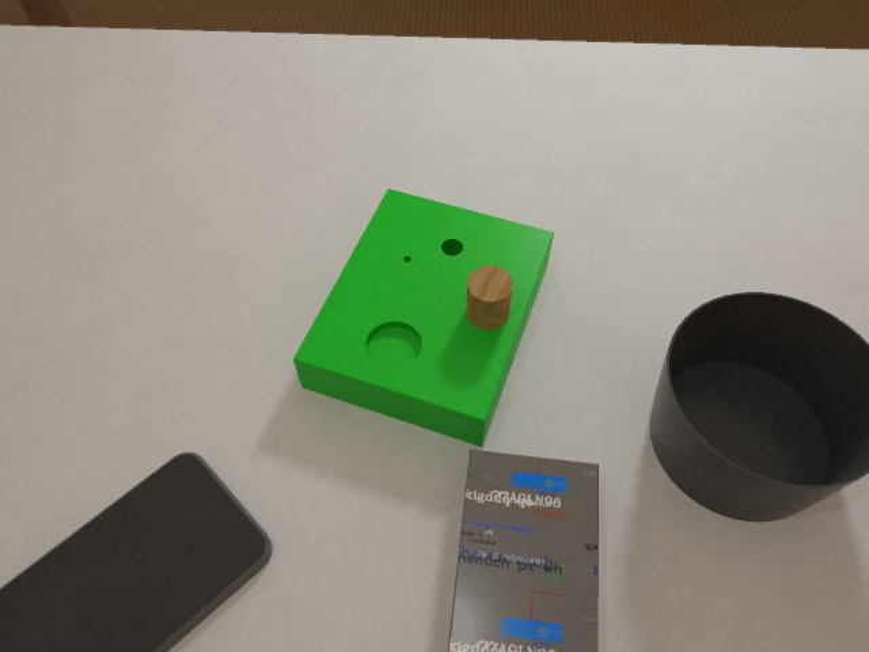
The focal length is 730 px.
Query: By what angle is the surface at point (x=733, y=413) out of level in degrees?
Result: 0
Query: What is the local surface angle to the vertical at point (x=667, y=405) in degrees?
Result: 4
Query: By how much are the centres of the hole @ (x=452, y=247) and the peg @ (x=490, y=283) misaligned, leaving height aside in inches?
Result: 1.9
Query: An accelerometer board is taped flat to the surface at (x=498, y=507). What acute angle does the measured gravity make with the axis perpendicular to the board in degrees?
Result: 0
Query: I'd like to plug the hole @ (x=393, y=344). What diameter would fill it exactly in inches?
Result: 1.1
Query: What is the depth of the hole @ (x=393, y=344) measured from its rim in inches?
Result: 0.2
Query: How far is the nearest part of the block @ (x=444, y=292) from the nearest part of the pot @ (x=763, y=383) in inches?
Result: 2.9
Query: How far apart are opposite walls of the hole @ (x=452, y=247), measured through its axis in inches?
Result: 0.5
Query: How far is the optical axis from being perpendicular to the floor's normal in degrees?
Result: 56
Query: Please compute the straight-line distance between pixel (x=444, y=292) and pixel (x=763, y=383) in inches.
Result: 7.0
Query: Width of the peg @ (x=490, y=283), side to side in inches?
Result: 0.9
